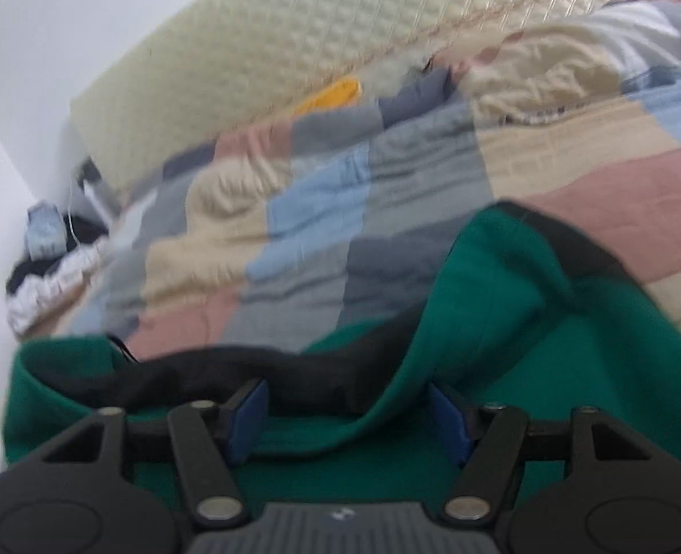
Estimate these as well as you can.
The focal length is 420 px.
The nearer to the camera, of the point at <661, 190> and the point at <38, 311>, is the point at <661, 190>.
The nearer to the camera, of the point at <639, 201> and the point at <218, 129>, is the point at <639, 201>.
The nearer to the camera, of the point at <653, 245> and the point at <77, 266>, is the point at <653, 245>.
